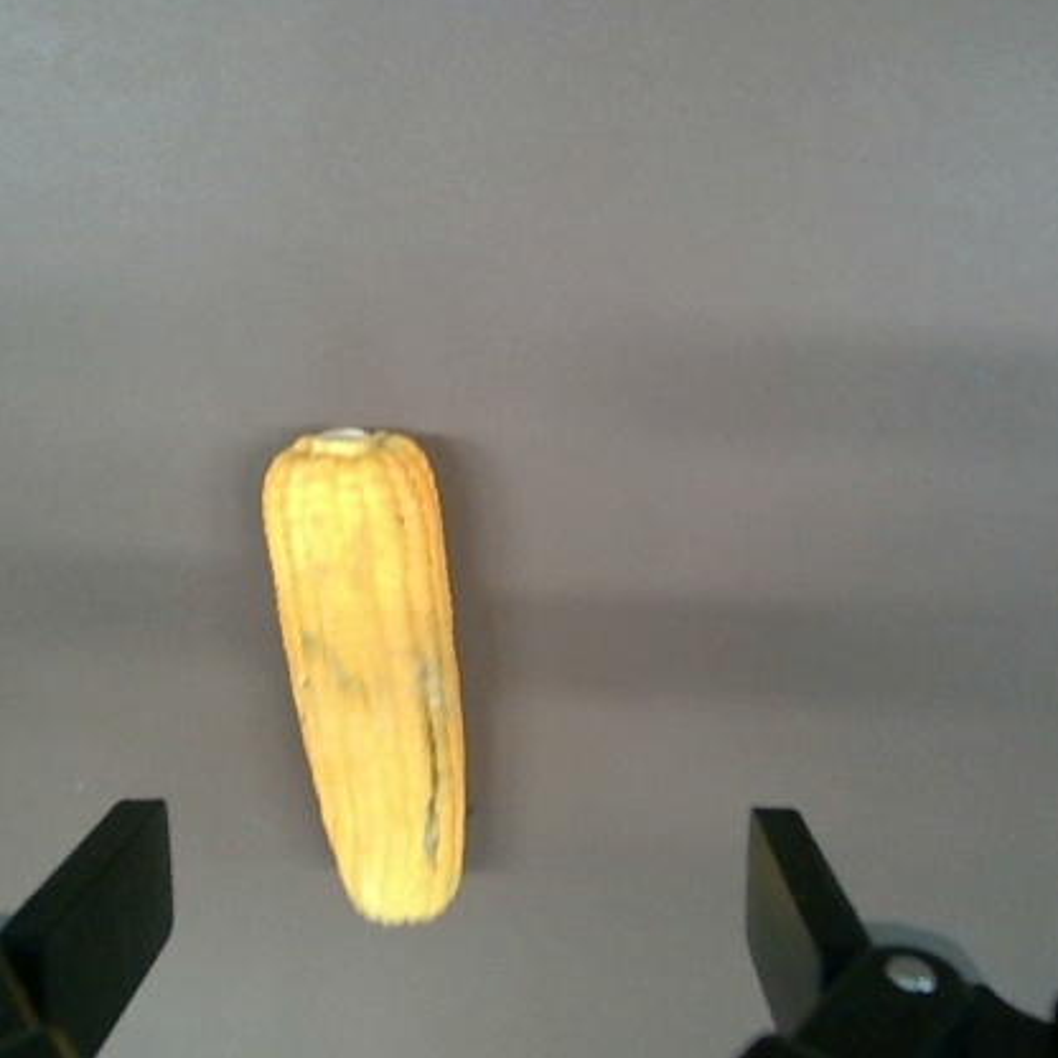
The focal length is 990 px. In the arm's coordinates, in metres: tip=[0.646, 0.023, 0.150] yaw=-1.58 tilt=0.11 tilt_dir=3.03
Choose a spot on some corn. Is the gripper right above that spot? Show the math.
Corn: at (349, 499)
Spot straight below the gripper: (499, 554)
Error right in the picture ~ -0.037 m
Error up in the picture ~ 0.030 m
Picture right, in the arm's axes = (cos(yaw), sin(yaw)) = (cos(-1.58), sin(-1.58)) = (-0.009, -1.000)
Picture up, in the arm's axes = (-sin(yaw), cos(yaw)) = (1.000, -0.009)
Move = error right * picture right + error up * picture up = -0.037 * (-0.009, -1.000) + 0.030 * (1.000, -0.009) = (0.030, 0.037) m
Target = tip + move = (0.646, 0.023) + (0.030, 0.037) = (0.676, 0.060) m
Distance to move = sqrt(0.030**2 + 0.037**2) = 0.048 m
Lined up (within 0.02 m)? 0.048 >= 0.02, so no
